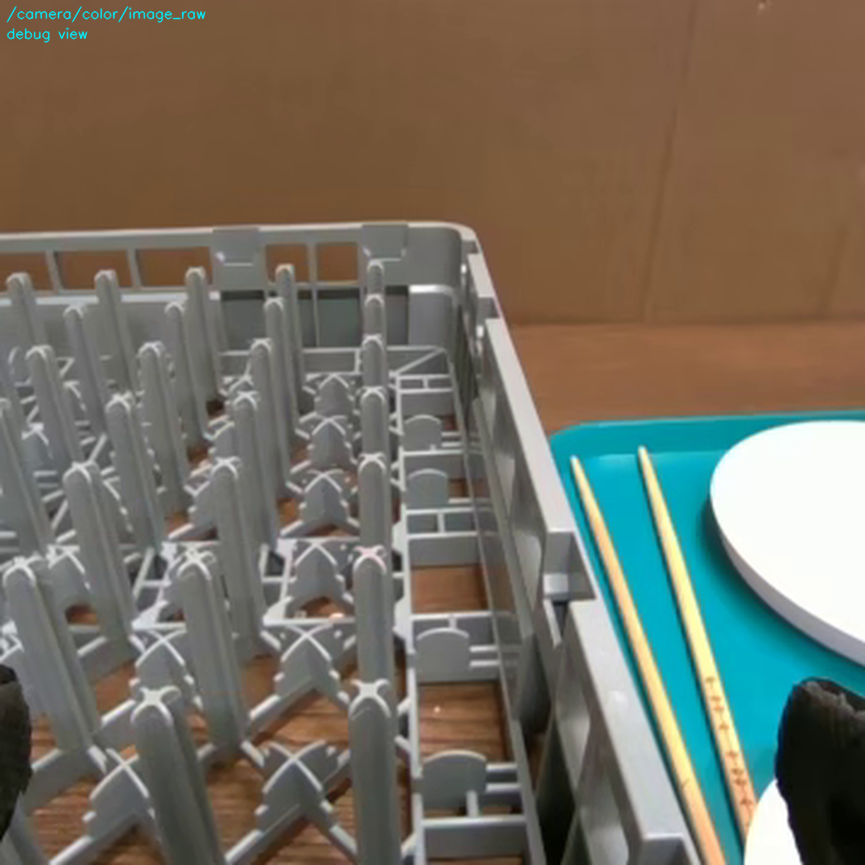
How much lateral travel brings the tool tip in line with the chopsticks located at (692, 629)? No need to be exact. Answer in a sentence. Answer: The sideways correction needed to align the end effector with the chopsticks located at (692, 629) is 116 mm right.
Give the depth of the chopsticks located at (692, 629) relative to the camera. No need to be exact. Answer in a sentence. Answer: The chopsticks located at (692, 629) sit 321 mm from the camera.
